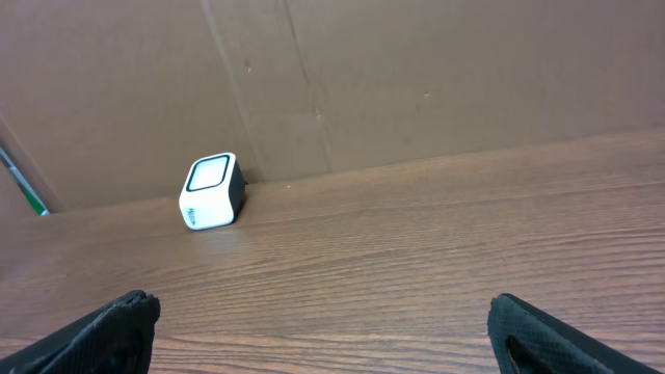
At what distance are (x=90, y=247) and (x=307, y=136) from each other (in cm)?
45.2

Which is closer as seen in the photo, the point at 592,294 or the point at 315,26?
the point at 592,294

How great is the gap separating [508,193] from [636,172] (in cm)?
15.2

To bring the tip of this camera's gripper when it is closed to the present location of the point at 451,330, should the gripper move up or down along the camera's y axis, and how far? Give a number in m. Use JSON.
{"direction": "down", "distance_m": 0.090}

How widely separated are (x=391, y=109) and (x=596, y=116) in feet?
1.049

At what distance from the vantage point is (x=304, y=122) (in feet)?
2.061

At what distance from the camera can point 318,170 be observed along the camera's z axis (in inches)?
26.42

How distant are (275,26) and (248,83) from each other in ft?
0.372

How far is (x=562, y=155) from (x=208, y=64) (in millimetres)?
609

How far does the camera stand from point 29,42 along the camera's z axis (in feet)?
2.220

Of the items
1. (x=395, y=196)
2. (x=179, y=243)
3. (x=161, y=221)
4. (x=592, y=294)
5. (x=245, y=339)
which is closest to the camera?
(x=592, y=294)

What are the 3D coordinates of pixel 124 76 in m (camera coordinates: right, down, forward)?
(-0.409, -0.218, 0.665)

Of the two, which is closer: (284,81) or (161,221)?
(284,81)

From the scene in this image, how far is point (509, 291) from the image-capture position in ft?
1.011

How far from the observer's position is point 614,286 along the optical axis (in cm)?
28.6

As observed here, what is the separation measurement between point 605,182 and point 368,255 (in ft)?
1.022

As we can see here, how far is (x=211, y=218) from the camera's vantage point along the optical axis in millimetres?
561

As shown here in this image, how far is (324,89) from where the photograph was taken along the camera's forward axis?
59.1 cm

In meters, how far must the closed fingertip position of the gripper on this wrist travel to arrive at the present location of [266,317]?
0.289

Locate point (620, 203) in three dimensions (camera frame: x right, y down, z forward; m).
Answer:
(0.330, 0.020, 0.378)

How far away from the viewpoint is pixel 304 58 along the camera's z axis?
57.2 centimetres

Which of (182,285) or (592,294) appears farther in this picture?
(182,285)

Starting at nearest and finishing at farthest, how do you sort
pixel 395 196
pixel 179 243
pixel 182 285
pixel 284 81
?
1. pixel 182 285
2. pixel 395 196
3. pixel 179 243
4. pixel 284 81

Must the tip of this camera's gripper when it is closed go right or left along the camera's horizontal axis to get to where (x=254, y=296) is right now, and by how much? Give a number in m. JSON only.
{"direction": "left", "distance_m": 0.087}

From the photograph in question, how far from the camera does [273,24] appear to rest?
55.5 cm

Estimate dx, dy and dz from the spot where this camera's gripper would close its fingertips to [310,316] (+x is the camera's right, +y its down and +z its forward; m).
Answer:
(-0.019, 0.098, 0.247)

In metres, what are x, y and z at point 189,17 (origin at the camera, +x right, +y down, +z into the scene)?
(-0.242, -0.292, 0.579)
